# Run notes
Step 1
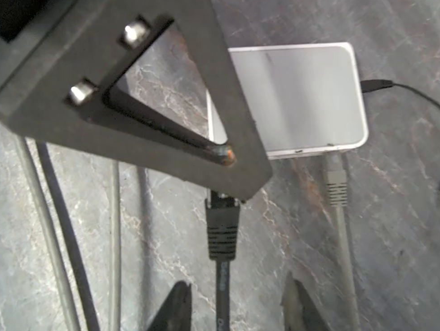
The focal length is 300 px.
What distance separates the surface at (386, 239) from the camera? 0.208m
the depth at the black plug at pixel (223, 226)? 0.122m
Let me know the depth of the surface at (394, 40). 0.223m
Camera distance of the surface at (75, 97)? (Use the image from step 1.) 0.083m
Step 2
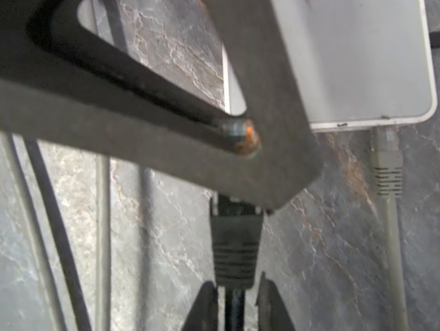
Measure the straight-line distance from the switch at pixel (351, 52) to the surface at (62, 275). 0.180m
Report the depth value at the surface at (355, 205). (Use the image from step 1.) 0.210m
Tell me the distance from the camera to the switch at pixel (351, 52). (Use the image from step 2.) 0.140m
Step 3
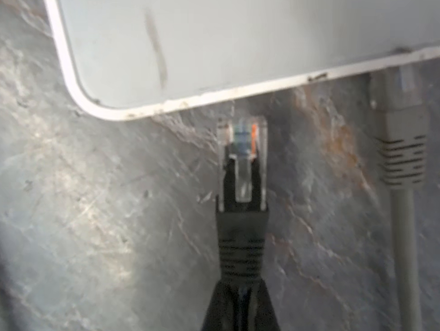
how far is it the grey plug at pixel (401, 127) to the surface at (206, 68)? 0.055m
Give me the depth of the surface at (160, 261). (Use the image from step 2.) 0.166m
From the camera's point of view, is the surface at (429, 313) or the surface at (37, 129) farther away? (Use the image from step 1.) the surface at (429, 313)
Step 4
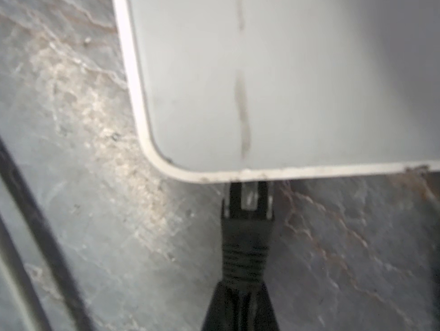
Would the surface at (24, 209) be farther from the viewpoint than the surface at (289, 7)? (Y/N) Y
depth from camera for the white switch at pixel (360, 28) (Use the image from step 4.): 0.062m
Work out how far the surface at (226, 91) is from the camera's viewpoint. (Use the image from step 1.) 0.089m
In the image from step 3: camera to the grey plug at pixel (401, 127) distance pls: 0.080m
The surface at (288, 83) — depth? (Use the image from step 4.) 0.066m
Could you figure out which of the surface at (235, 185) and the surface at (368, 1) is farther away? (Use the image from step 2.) the surface at (368, 1)
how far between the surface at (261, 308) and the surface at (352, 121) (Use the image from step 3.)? 0.057m
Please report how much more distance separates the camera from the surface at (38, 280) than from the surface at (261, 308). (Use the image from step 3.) 0.021m
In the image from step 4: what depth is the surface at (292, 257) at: 0.097m
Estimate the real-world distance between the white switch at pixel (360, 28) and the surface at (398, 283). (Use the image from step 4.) 0.075m
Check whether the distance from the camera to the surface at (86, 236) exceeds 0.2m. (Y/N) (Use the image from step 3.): N
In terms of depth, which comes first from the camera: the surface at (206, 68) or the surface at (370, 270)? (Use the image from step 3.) the surface at (206, 68)
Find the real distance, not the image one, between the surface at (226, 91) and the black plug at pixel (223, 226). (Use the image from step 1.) 0.053m
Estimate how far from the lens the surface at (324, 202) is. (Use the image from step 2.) 0.163m
